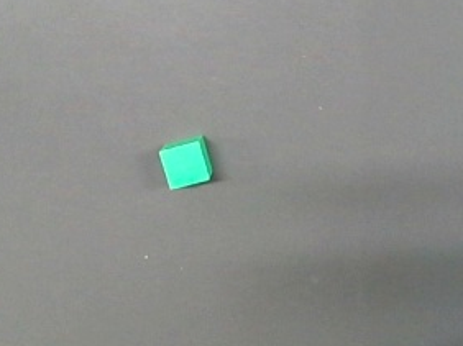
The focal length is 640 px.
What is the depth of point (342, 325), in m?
0.611
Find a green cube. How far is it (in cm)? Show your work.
Position in the image: (186, 159)
Edge pixels: (164, 168), (209, 157)
Size in the image = √((209 − 164)² + (168 − 157)²) = 46 px
Physical size ≈ 4.1 cm
Distance from the camera = focal length × physical size ÷ size in the image = 640 × 4.1 ÷ 46 = 57.0 cm
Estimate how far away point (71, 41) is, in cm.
56.0
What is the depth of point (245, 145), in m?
0.575
